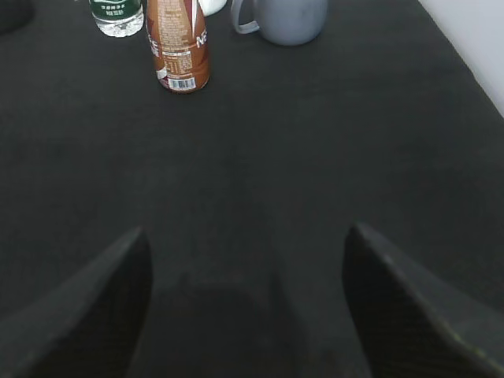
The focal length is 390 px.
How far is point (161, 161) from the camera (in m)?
0.332
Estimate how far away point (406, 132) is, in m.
0.345
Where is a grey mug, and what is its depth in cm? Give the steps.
Pixel: (288, 17)
Endpoints: (231, 22), (324, 22)
Span in the image = 324 - 231 = 93 px
Actual span ≈ 10.2 cm
Distance = focal length × actual span / span in the image = 390 × 10.2 / 93 = 42.8 cm
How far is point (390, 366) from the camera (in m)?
0.086
